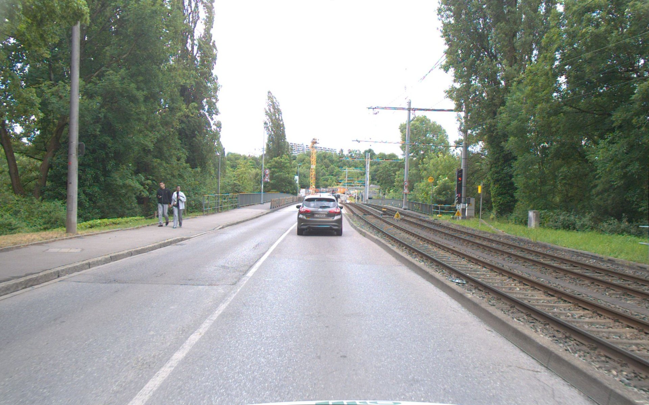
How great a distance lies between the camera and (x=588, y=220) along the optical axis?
27747mm

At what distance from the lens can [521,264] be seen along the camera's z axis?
16.1m

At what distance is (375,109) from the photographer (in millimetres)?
41377

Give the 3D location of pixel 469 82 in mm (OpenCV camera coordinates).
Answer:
(9742, -7760, 38048)

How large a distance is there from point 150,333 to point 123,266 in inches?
227

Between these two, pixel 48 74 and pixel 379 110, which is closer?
pixel 48 74

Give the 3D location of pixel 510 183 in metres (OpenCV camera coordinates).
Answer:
(12.40, -1.03, 37.49)

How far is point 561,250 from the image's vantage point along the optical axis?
65.2ft

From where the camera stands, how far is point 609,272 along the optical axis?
1519 cm

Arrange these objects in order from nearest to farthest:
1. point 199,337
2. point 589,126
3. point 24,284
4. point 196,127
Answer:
point 199,337 < point 24,284 < point 589,126 < point 196,127

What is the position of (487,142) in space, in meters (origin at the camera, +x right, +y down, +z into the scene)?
(11.17, -3.84, 38.62)

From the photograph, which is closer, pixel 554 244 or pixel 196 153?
pixel 554 244

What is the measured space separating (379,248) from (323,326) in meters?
9.45

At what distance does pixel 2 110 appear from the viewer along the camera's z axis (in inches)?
447

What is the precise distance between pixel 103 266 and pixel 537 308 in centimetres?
861

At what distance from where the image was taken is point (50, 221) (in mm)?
23689

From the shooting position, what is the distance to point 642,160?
2614 cm

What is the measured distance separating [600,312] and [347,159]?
52.8 m

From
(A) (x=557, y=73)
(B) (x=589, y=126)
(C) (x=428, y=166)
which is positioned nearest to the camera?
(A) (x=557, y=73)

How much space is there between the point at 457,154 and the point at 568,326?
130 ft

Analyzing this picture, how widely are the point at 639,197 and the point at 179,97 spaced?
92.8ft

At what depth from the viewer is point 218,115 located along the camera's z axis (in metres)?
45.3
